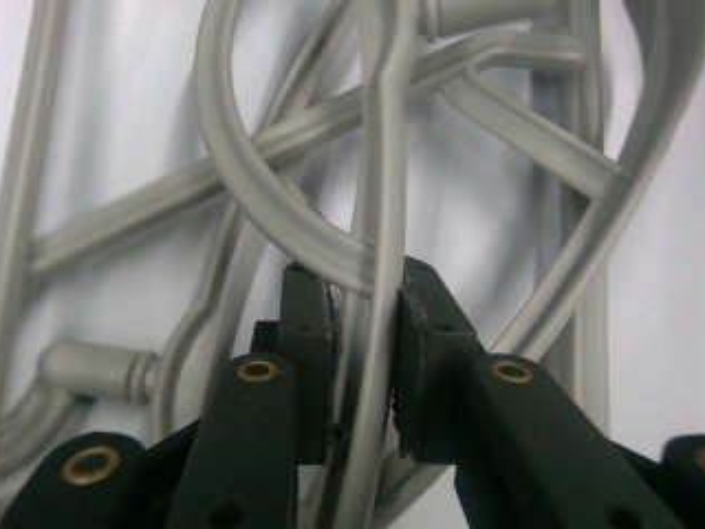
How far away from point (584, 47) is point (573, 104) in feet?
0.057

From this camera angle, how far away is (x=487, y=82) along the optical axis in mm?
140

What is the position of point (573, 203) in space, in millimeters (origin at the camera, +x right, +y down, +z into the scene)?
(62, -17, 140)

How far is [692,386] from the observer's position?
13.2 cm

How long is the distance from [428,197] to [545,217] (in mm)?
34

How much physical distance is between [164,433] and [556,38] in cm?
15.5

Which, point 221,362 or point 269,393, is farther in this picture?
point 221,362

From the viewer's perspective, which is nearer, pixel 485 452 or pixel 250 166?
pixel 485 452

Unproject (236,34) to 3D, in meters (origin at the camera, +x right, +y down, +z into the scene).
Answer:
(-0.039, -0.078, 0.159)

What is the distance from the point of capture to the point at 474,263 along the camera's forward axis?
0.138 metres

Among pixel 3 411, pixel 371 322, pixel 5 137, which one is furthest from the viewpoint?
pixel 5 137

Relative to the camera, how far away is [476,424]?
2.61 inches

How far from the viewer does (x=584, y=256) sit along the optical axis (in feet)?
0.425

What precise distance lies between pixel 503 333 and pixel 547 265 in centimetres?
2.5

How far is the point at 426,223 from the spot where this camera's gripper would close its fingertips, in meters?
0.040

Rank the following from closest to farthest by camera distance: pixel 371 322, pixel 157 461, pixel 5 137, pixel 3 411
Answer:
pixel 157 461 < pixel 371 322 < pixel 3 411 < pixel 5 137

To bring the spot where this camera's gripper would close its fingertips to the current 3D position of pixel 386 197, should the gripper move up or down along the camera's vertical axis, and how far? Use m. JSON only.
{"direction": "up", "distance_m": 0.020}

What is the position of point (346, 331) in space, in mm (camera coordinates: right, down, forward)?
(-1, 12, 88)

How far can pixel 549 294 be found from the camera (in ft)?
0.425

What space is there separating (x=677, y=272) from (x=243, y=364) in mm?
128

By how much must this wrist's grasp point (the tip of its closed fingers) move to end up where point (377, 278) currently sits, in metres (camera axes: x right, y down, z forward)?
(0.004, -0.005, -0.027)

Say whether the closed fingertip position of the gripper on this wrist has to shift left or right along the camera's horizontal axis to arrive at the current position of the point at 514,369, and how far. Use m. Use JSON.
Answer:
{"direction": "right", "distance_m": 0.024}

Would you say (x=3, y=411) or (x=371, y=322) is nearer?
(x=371, y=322)

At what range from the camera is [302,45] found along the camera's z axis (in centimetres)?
15.9

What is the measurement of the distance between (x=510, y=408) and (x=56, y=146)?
0.149 metres

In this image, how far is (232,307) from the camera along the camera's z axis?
0.129 m

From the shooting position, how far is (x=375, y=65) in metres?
0.094
